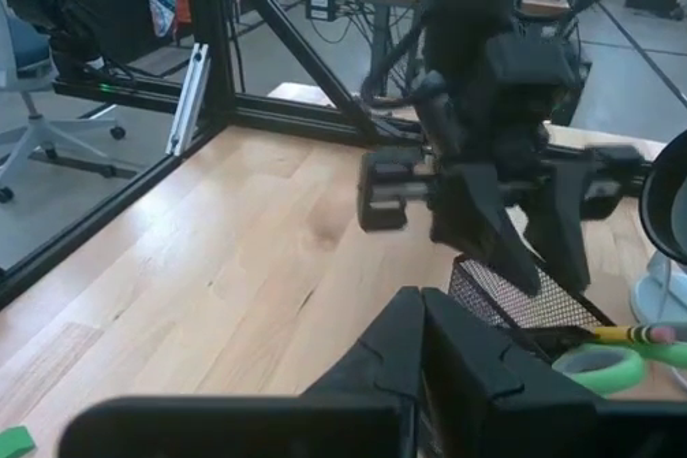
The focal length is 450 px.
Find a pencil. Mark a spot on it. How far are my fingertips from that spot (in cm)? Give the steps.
Where the fingertips would meet: pixel (418, 319), depth ≈ 10.9 cm
Pencil: pixel (642, 334), depth ≈ 20.5 cm
Forward = object depth − fingertip depth = 20.5 − 10.9 = 9.6 cm
Right of the fingertips ≈ 11.3 cm
Down from the fingertips ≈ 2.3 cm
Total distance = √(forward² + right² + down²) = √(9.6² + 11.3² + 2.3²) = 15.0 cm
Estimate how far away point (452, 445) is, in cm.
7.6
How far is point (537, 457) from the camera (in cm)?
4.6
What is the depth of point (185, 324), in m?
0.358
